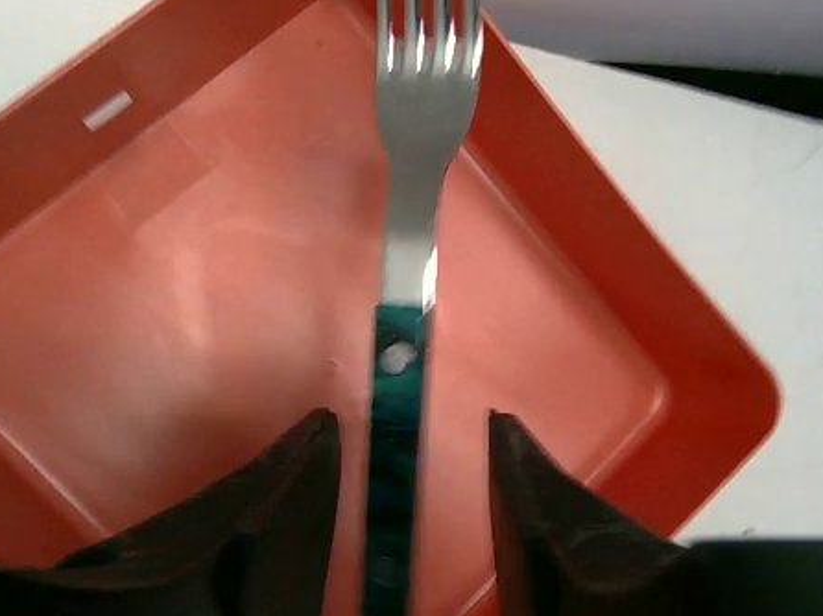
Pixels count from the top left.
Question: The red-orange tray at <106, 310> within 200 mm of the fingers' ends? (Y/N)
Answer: Y

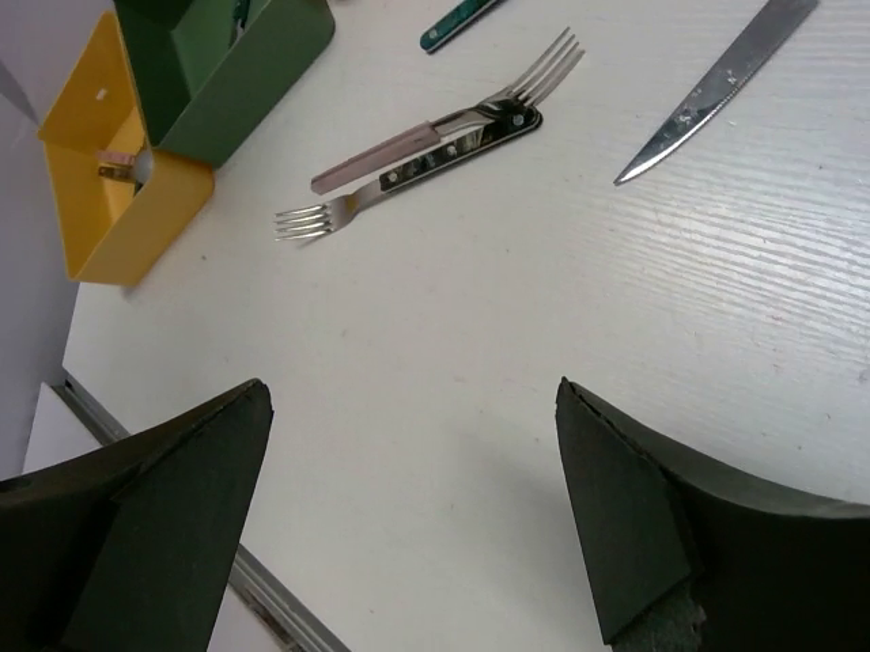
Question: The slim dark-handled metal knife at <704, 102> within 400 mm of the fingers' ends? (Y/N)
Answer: Y

